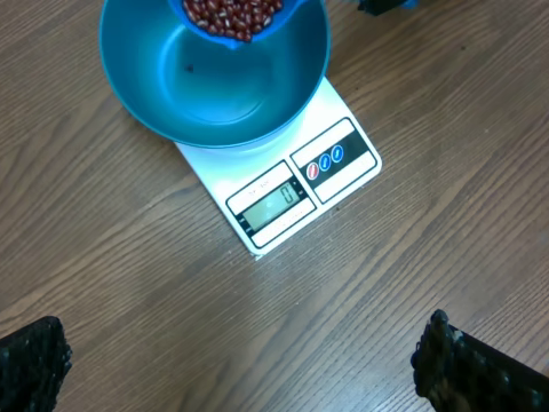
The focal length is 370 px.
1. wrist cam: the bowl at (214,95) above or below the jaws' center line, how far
up by 1.4 cm
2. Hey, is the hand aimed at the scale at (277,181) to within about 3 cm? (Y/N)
N
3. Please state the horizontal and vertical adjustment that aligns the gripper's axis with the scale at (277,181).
right by 2.6 cm, down by 5.8 cm
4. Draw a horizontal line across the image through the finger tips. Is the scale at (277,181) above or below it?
above
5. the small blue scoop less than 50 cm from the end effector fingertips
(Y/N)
Y
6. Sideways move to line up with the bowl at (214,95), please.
left by 3.2 cm
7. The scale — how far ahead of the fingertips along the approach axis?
~24.7 cm
